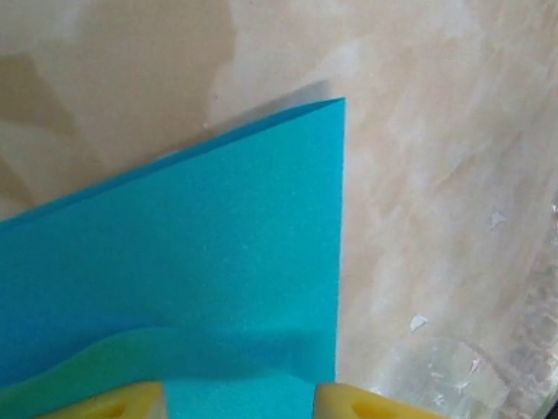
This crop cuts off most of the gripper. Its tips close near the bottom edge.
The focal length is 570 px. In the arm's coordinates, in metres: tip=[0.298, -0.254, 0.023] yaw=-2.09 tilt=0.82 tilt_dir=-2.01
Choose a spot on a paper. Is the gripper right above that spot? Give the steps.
Paper: at (187, 271)
Where the gripper would land: (210, 392)
Error right in the picture ≈ -0.004 m
Error up in the picture ≈ 0.024 m
Picture right, in the arm's axes = (cos(yaw), sin(yaw)) = (cos(-2.09), sin(-2.09)) = (-0.496, -0.868)
Picture up, in the arm's axes = (-sin(yaw), cos(yaw)) = (0.868, -0.496)
Move = error right · picture right + error up · picture up = -0.004 · (-0.496, -0.868) + 0.024 · (0.868, -0.496) = (0.023, -0.008) m
Goal = tip + move = (0.298, -0.254) + (0.023, -0.008) = (0.321, -0.262) m
Length of the move = √(0.023² + (-0.008)²) = 0.024 m
Lined up (within 0.02 m)? 0.024 ≥ 0.02, so no
